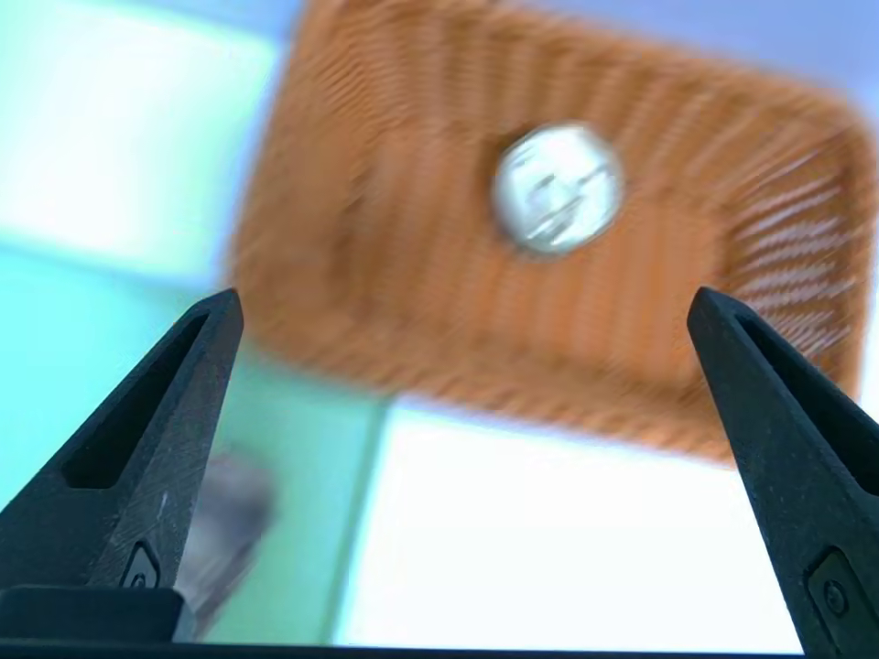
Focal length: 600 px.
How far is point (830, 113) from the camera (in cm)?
29.2
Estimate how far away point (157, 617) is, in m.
0.054
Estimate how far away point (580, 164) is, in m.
0.331
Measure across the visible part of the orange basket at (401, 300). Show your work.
True size ~ 29.1 cm
Opposite edges: (259, 160), (870, 284)
Size in the image = sqrt((870 - 259)**2 + (284 - 160)**2) = 623 px
